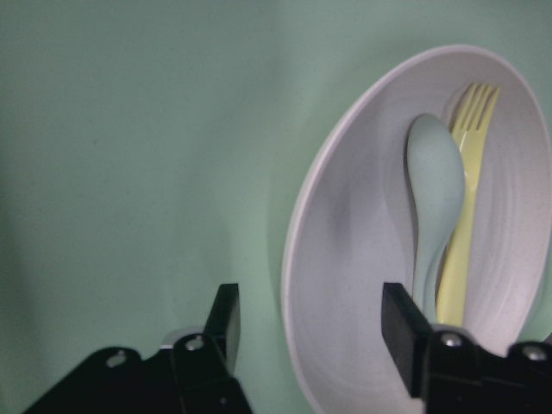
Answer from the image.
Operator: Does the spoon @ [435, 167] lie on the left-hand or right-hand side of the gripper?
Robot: Right!
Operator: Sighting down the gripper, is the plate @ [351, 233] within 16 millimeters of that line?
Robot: no
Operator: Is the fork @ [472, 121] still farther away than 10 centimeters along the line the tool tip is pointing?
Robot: no
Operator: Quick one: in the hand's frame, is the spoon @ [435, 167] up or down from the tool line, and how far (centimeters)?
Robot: Move 5 centimeters up.
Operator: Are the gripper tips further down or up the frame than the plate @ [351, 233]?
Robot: The gripper tips are further down in the frame.
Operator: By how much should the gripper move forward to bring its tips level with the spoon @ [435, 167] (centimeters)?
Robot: The spoon @ [435, 167]: 4 centimeters.
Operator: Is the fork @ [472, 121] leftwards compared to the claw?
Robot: no
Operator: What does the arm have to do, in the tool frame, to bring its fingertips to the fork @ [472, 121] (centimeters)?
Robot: Shift 8 centimeters right, 7 centimeters up and 7 centimeters forward.
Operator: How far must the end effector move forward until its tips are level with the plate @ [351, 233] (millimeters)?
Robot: Roughly 31 millimeters ahead of the tips.
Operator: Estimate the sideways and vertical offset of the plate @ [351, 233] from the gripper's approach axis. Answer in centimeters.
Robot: Move 2 centimeters right and 2 centimeters up.
